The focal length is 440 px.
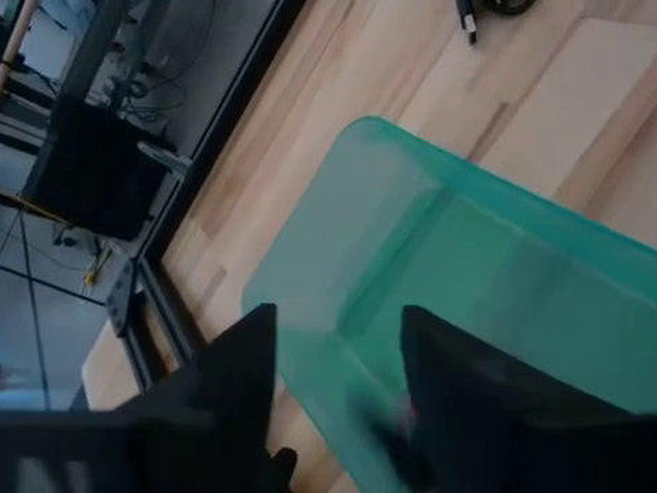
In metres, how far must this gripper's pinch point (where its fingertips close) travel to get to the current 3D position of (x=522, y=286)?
0.14

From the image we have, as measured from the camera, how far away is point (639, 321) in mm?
182

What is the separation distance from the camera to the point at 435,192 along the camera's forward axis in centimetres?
26.0

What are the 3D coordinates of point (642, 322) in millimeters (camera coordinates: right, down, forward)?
(125, 30, 182)

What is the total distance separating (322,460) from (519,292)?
0.489ft

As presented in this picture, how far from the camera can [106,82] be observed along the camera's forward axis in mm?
2794

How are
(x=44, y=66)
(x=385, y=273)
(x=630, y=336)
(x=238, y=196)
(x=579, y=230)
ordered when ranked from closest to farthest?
(x=630, y=336) < (x=579, y=230) < (x=385, y=273) < (x=238, y=196) < (x=44, y=66)

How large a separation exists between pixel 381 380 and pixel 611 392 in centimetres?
11.0

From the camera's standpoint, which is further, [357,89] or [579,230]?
[357,89]

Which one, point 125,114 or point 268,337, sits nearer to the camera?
point 268,337

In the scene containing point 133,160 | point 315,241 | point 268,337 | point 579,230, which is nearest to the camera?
point 268,337

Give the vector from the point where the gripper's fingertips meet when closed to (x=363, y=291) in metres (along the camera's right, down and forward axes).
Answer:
(0.017, 0.007, 0.166)

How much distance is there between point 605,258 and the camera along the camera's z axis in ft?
0.64

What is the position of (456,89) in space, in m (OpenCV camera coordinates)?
(0.076, -0.094, 0.270)

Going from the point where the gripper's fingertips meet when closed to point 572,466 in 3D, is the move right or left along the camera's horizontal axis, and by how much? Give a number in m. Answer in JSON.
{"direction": "right", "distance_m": 0.024}

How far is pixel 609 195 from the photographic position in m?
0.20

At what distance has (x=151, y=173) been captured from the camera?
246.7 centimetres

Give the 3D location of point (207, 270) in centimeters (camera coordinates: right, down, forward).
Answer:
(-10.9, 2.2, 39.2)

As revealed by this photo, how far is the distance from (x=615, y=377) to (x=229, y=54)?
261.0cm

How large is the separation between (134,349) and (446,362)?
0.39 meters

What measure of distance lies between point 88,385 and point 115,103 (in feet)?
9.08

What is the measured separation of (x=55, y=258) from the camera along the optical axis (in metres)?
3.36

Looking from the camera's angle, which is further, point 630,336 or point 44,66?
point 44,66

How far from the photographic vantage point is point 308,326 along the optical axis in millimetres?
292

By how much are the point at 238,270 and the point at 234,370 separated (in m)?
0.30

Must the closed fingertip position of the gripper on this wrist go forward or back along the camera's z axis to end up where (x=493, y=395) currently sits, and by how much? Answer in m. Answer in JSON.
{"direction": "back", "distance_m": 0.044}

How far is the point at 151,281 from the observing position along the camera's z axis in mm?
421
